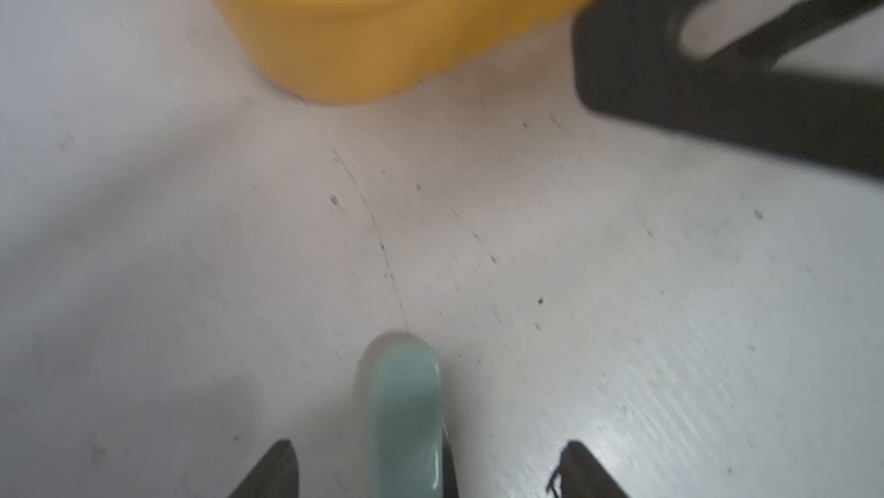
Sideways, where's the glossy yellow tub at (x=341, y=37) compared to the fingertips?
1.7 centimeters left
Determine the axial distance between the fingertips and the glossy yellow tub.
~5.2 centimeters
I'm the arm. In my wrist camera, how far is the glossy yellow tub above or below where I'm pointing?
7.7 centimeters up
